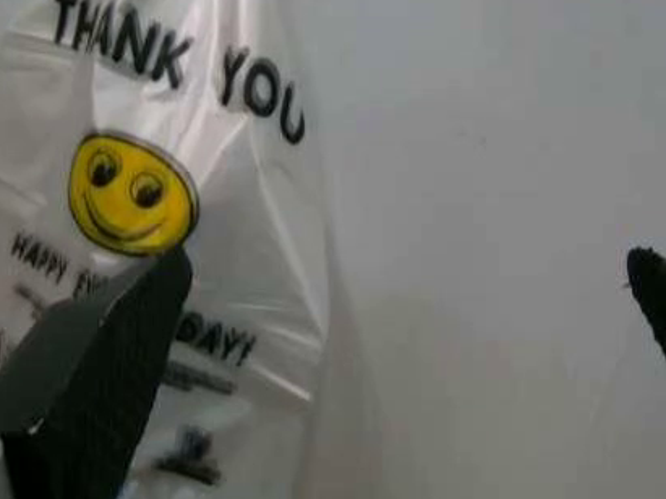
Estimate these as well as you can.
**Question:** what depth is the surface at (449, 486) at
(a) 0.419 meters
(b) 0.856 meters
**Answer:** a

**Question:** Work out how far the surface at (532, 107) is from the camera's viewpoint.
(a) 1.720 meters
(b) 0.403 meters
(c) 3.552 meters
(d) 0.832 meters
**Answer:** b

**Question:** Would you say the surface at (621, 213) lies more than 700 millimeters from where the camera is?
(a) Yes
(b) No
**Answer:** b

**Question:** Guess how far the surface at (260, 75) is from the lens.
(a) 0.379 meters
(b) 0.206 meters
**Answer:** a

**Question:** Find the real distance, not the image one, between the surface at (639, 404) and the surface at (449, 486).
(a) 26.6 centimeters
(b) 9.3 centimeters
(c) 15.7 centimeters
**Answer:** c

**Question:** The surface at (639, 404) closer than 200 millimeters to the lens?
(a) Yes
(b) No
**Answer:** b

